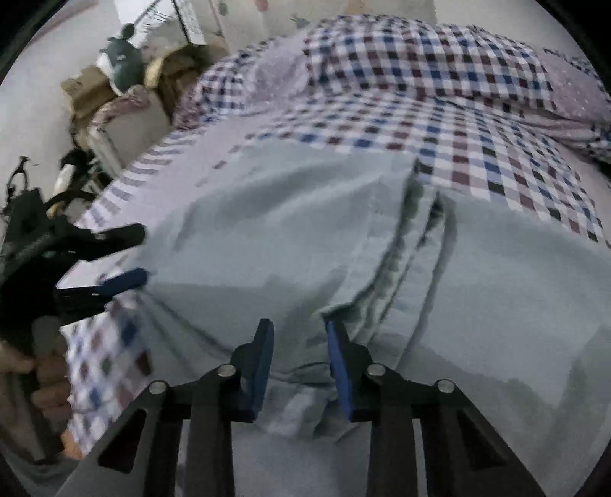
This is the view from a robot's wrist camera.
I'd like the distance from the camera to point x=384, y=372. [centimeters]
approximately 7.4 cm
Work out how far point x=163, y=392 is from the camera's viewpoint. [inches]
approximately 2.4 in
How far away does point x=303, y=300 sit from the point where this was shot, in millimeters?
approximately 161 mm
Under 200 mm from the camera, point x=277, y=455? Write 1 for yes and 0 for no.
1
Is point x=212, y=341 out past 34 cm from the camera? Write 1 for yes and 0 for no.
0
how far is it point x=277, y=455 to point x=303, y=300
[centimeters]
approximately 10.5 cm
